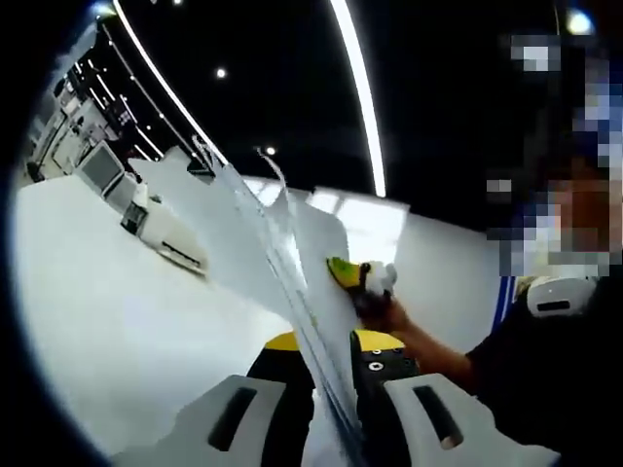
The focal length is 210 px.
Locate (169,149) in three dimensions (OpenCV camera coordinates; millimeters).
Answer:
(-4547, -2435, 4145)

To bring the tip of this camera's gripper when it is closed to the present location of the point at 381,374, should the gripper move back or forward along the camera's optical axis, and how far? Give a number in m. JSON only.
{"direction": "back", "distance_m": 0.070}

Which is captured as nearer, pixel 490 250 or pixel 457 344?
pixel 457 344

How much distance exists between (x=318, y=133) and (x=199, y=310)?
3009 millimetres

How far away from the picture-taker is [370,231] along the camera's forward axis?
3.000 m

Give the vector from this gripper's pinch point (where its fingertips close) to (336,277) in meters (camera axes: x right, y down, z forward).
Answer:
(0.010, -0.002, 0.106)

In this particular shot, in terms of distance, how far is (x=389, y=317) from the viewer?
0.293m

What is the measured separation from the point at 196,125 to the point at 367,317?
4.354 metres

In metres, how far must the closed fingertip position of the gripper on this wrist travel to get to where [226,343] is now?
0.257

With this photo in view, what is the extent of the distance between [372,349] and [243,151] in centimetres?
456.3

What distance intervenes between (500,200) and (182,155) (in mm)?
7065

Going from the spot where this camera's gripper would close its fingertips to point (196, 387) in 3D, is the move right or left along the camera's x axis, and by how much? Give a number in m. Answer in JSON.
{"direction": "left", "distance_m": 0.122}

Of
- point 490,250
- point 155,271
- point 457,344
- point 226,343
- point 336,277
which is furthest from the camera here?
point 490,250

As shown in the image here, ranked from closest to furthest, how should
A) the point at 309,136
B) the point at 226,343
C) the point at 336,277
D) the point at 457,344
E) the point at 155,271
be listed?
1. the point at 336,277
2. the point at 226,343
3. the point at 155,271
4. the point at 457,344
5. the point at 309,136

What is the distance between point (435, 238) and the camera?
2.640m

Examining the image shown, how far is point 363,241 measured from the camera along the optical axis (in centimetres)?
294.7

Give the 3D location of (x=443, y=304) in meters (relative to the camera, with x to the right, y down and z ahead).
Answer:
(1.424, 0.865, 2.183)

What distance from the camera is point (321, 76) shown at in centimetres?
193.3

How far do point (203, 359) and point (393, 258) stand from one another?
2720 mm

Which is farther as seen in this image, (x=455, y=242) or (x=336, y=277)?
(x=455, y=242)

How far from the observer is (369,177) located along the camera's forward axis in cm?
326.1

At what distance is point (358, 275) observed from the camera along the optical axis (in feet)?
0.791

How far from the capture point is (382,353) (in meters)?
0.068

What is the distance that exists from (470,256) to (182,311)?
119.28 inches

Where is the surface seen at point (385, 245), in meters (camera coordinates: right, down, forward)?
(0.794, 0.152, 2.816)

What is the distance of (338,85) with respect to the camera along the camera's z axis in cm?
198.6

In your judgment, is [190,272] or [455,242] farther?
[455,242]
